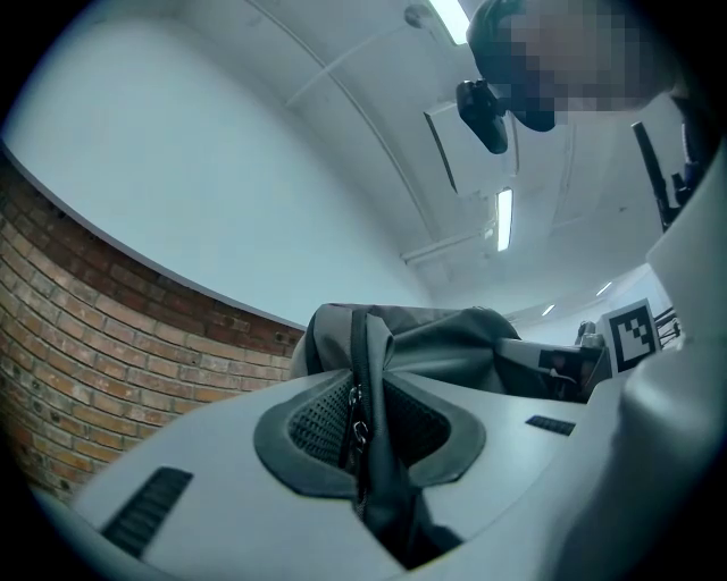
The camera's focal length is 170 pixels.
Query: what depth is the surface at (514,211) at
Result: approximately 1.872m
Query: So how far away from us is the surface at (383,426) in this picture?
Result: approximately 0.084m
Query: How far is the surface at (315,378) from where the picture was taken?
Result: approximately 0.090m
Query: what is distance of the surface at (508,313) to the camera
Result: approximately 2.921m
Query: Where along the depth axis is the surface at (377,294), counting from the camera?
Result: approximately 1.500m
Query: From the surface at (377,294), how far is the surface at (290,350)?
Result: approximately 0.892m
